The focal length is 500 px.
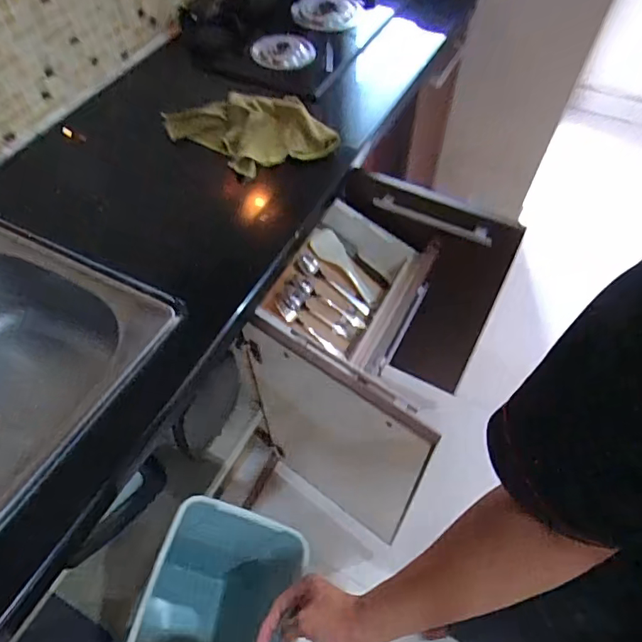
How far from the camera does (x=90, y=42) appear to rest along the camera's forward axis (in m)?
1.05

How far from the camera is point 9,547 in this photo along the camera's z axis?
86.6 cm

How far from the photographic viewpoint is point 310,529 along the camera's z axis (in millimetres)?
1333

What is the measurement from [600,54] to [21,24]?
2.44 metres

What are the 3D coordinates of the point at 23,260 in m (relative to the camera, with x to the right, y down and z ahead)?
(-0.478, -0.097, 0.799)

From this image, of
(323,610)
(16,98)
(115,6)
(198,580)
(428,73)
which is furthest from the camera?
(428,73)

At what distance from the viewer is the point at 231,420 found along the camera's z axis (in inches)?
43.31

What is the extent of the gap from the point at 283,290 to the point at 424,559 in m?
0.57

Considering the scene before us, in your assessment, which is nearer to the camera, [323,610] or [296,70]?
[323,610]

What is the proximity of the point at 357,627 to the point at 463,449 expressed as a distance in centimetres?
106.8

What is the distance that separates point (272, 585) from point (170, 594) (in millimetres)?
200

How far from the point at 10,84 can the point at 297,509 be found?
117.0cm

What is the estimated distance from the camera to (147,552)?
0.96 meters

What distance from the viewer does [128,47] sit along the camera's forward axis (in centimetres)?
114.7

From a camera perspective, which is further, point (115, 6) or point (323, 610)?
point (115, 6)

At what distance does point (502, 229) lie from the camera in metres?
0.93

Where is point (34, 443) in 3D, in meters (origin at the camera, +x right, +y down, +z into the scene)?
(-0.502, 0.214, 0.871)

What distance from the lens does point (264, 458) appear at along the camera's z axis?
132.3 centimetres

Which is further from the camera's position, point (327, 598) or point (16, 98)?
point (16, 98)

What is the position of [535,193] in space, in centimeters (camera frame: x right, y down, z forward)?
(106.1, -63.2, 245.7)

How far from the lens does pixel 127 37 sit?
3.708ft

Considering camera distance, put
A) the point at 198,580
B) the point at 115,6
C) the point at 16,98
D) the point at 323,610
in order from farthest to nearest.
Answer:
the point at 115,6, the point at 16,98, the point at 198,580, the point at 323,610

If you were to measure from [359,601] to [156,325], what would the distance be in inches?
17.83
